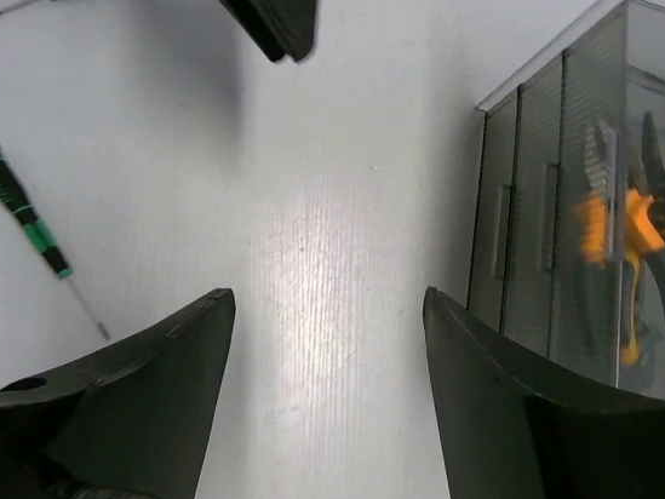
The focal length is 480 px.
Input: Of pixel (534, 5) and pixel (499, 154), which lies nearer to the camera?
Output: pixel (499, 154)
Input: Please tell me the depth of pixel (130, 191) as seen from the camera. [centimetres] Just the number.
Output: 33.7
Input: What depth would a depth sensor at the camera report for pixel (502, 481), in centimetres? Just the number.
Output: 7.7
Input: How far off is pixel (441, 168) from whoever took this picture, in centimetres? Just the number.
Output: 39.5
